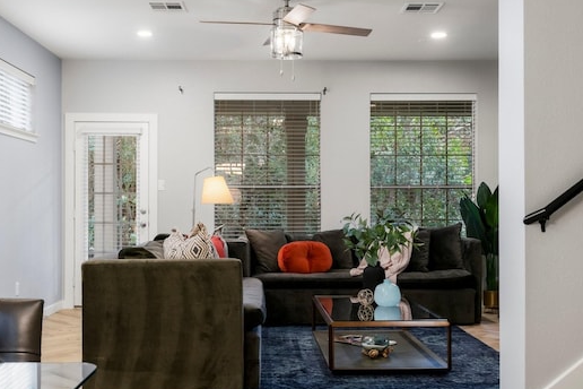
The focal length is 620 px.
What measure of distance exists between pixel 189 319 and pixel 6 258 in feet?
9.10

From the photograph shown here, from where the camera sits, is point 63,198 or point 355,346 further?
point 63,198

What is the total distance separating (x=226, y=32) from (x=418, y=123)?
2.41m

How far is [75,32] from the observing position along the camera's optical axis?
18.9 ft

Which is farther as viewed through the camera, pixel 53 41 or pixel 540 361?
pixel 53 41

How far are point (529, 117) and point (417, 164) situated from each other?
4.41 m

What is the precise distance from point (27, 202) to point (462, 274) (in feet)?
13.3

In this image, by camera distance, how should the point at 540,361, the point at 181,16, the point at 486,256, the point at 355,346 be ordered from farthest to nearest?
the point at 486,256, the point at 181,16, the point at 355,346, the point at 540,361

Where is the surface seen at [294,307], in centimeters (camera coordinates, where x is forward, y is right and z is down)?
(547, 3, 100)

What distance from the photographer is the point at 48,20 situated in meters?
5.42

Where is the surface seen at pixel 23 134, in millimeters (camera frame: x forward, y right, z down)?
(5741, -2443, -549)

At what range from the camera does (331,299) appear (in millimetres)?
4637

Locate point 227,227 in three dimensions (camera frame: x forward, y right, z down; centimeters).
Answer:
(684, -70, 37)

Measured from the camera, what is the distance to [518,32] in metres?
2.54

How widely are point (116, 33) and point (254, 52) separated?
1381mm

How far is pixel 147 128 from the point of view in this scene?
679 cm

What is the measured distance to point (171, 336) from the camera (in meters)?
3.30

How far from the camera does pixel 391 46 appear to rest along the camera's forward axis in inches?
244

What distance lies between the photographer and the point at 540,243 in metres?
2.45

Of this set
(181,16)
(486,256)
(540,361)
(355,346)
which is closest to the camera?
(540,361)

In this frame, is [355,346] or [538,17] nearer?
[538,17]

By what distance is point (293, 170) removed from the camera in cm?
683

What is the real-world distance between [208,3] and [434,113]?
9.89 ft
